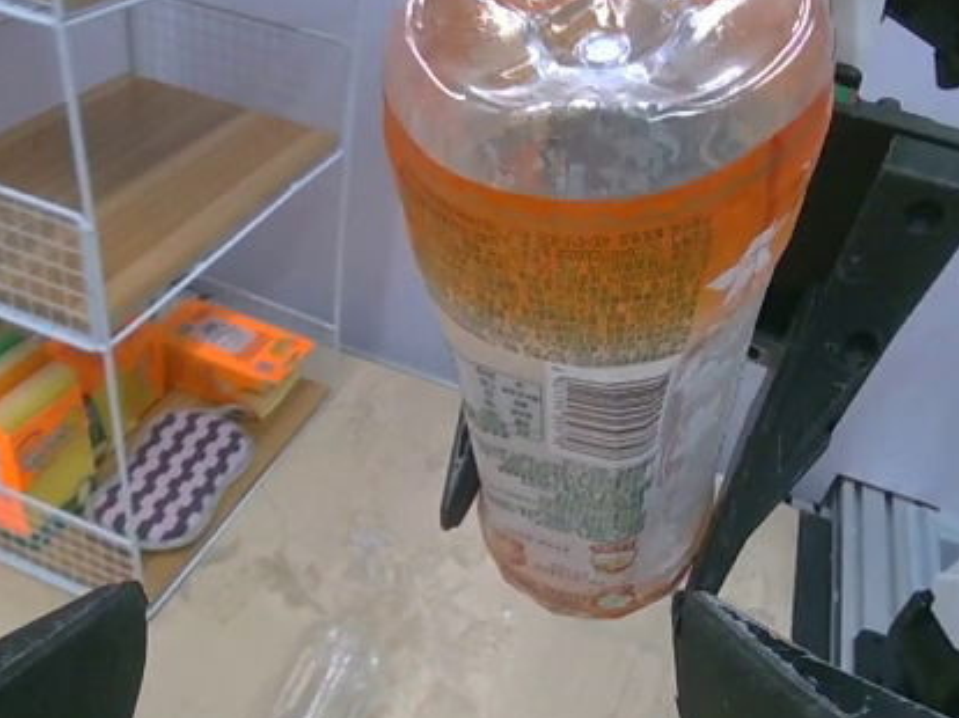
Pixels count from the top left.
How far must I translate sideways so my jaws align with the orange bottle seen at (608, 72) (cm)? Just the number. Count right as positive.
2.7

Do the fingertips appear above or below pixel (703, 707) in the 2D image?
above

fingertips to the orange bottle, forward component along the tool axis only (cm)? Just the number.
3.0

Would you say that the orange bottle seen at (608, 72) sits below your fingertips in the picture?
no

